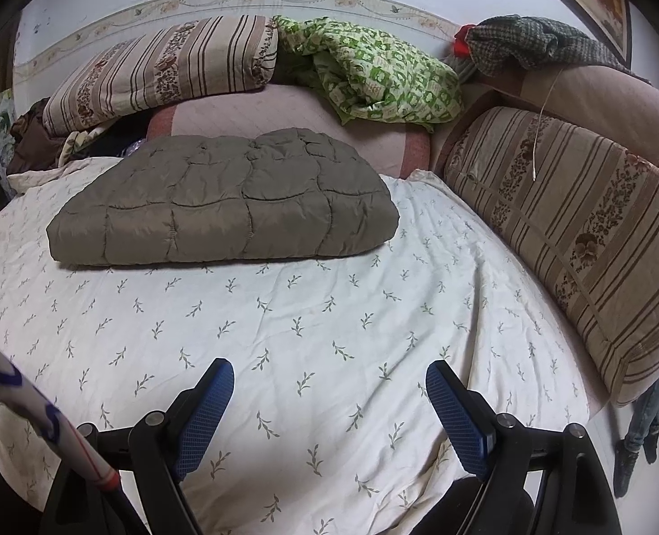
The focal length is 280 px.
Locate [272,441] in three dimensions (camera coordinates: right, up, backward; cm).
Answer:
(-4.7, -14.1, -19.1)

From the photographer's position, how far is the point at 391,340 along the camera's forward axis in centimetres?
29.0

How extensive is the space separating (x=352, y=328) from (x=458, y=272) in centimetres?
21.9

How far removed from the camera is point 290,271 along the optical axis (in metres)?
0.363

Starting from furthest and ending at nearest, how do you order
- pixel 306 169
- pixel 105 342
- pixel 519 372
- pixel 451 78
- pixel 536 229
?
pixel 451 78 → pixel 536 229 → pixel 306 169 → pixel 519 372 → pixel 105 342

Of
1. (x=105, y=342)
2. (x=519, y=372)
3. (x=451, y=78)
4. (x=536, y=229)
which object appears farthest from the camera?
(x=451, y=78)

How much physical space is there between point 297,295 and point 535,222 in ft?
1.596

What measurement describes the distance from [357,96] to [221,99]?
35.0 centimetres

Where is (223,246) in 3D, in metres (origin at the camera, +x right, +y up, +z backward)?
(-0.129, 0.027, -0.321)

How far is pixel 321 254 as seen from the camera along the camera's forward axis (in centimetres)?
38.2

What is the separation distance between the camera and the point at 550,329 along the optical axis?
1.068ft

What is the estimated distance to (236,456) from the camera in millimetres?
175

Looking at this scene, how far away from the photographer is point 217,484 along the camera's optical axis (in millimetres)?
153

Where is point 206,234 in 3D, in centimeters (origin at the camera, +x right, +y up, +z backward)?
(-14.7, 4.1, -30.7)

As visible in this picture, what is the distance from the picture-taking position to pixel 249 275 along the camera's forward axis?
0.347m

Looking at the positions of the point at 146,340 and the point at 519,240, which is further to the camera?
the point at 519,240

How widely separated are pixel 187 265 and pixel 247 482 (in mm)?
280

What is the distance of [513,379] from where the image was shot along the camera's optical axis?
253 millimetres

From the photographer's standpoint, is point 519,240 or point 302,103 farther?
point 302,103

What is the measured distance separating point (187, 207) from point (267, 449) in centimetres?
27.9

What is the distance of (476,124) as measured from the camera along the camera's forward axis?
25.07 inches

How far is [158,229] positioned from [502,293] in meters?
0.499

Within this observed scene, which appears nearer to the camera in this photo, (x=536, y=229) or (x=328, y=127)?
(x=536, y=229)
